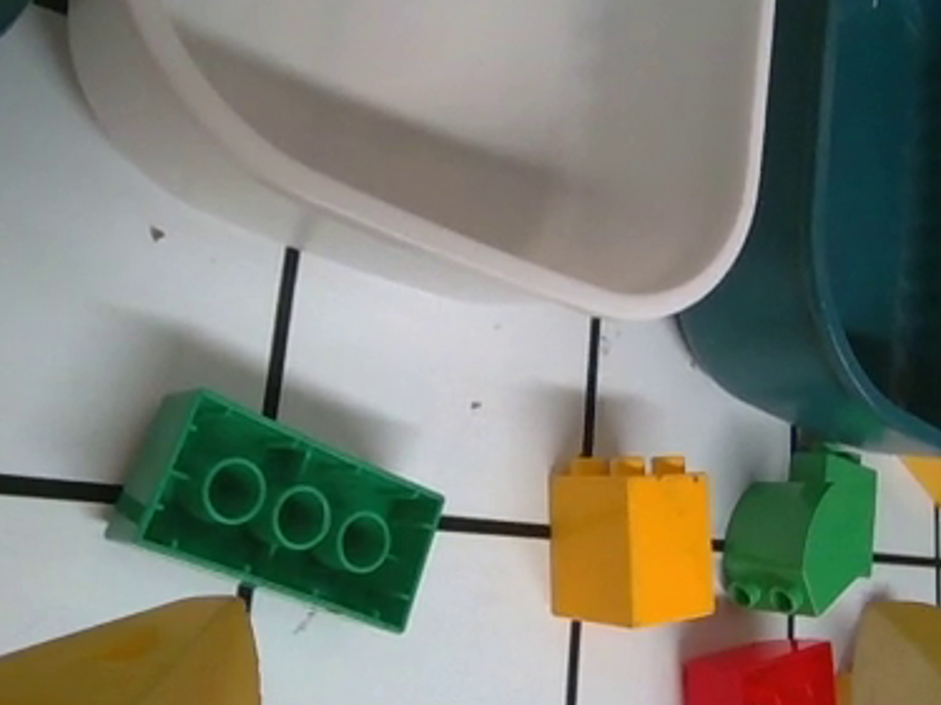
Bucketing x into two bins where bin 0 is the left half, which does the green three-stud lego seen at x=274, y=510 fall in, column 0 or column 1?
=> Column 0.
With only the camera's flash lighting them and equally reflective surfaces, which should I tell someone will look dimmer, the rounded green lego seen at x=801, y=533 or the green three-stud lego seen at x=274, y=510?
=> The rounded green lego.
Is a rightward move in the image the correct choice for getting from the green three-stud lego seen at x=274, y=510 to the yellow lego seen at x=628, y=540?
=> Yes.
Compared with the green three-stud lego seen at x=274, y=510, does the rounded green lego seen at x=801, y=533 need the focus ring turned more toward minimum focus?
=> No.
Which way should I slide the picture under the crop box to centre the rounded green lego seen at x=801, y=533, left or right?
=> Left.
Which edge of the image, right or left, should be trimmed inward to remove the rounded green lego seen at x=801, y=533 while keeping the yellow lego seen at x=628, y=540?
=> Right.
